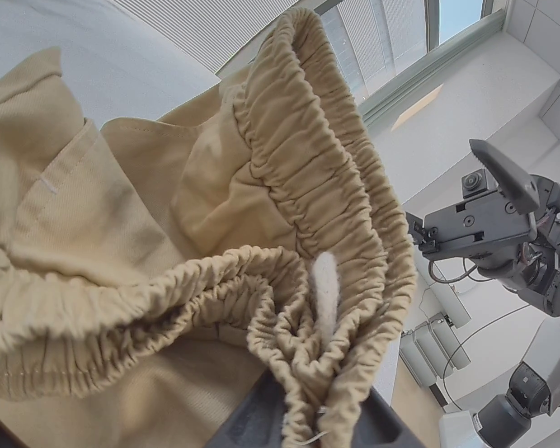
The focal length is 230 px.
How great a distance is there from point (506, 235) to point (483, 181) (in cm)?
7.4

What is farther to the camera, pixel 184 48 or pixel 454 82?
pixel 454 82

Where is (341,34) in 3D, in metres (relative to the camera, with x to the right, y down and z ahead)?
(0.356, -1.212, 1.218)

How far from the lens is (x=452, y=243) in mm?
176

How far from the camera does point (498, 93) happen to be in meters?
1.358

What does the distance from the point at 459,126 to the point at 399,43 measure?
33.03 inches

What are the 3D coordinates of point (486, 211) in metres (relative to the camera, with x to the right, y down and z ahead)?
(0.170, -0.013, 0.150)

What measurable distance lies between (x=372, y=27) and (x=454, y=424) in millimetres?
1977

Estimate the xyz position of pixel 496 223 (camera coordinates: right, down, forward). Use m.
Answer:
(0.169, -0.002, 0.138)

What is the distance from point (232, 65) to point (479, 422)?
1668 millimetres

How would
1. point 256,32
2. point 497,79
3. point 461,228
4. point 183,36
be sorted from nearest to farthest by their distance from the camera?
point 461,228 < point 183,36 < point 256,32 < point 497,79

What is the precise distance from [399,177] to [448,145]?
499 millimetres

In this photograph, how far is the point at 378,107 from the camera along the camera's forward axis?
1722 millimetres

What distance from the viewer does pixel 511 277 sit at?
171 mm

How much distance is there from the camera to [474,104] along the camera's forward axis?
4.826ft

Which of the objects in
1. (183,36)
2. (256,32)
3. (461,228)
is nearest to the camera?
(461,228)

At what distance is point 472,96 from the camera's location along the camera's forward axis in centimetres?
148.1

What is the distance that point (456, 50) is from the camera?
143.4 cm

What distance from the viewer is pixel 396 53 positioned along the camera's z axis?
1.509 meters

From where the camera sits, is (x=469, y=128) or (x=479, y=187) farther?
(x=469, y=128)

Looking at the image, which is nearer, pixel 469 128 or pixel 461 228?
pixel 461 228

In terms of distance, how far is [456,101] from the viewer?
1559 millimetres

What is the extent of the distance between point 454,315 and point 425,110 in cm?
188.7
